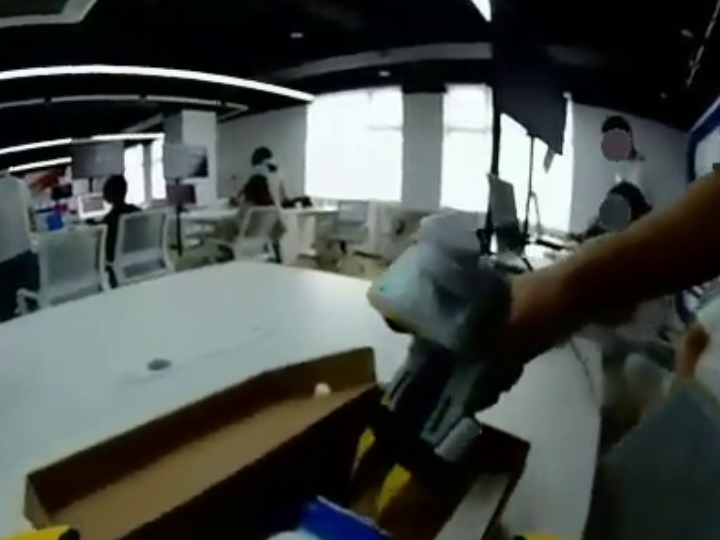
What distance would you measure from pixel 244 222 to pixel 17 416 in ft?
8.782

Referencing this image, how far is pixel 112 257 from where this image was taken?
2193 mm

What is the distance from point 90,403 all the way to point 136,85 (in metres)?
5.270

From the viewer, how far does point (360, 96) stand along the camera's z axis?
16.341ft

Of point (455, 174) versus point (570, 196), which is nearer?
point (570, 196)

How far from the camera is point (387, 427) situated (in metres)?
0.273

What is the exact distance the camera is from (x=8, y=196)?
1687 mm

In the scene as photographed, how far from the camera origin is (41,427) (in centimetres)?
33.4

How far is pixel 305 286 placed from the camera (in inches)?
40.48

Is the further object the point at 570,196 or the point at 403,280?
the point at 570,196

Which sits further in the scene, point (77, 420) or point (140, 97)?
point (140, 97)

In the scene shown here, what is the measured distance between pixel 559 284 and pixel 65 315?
3.221ft

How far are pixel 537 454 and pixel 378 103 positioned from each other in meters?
5.131

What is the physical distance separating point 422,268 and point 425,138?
485.0cm

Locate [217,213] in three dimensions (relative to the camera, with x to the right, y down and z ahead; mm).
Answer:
(-1343, -589, 3552)

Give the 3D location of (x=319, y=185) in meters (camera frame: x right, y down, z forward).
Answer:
(-0.536, -1.208, 5.426)

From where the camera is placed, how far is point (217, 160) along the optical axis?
607.9 cm

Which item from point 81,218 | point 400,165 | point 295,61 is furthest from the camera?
point 400,165

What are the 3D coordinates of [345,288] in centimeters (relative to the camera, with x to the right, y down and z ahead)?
(-3.9, 4.9, 102.9)

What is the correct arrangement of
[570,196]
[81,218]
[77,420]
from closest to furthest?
[77,420] → [81,218] → [570,196]

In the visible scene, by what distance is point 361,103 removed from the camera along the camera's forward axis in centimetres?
498.6

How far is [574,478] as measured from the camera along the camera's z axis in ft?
1.130

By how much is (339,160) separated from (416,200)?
1225 mm
